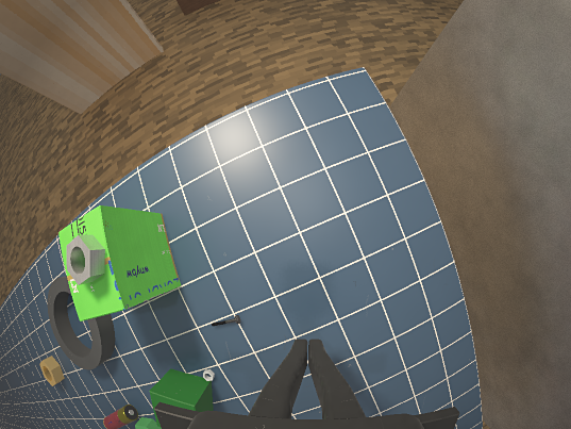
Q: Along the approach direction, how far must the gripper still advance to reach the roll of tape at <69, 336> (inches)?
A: Around 0.7 in
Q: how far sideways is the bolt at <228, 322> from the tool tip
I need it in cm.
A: Left 6.7 cm
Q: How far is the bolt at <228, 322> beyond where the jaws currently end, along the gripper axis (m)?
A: Around 0.030 m
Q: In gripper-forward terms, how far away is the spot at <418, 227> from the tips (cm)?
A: Around 3.9 cm
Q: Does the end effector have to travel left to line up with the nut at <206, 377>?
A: Yes
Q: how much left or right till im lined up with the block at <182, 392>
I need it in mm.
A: Left 108 mm
